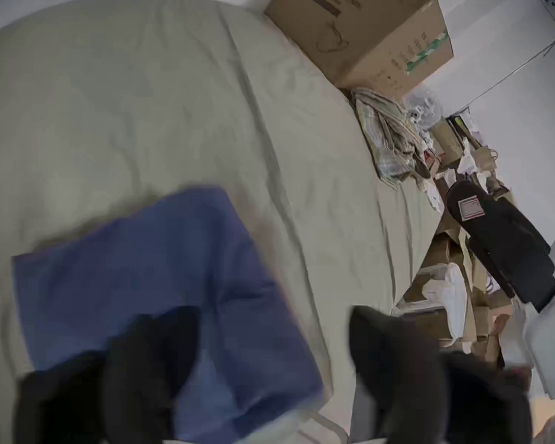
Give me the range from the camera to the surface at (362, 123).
0.541 m.
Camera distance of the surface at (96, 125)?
0.172 m.
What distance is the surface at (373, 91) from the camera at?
0.569 m.
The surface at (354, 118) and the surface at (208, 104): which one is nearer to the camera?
The surface at (208, 104).
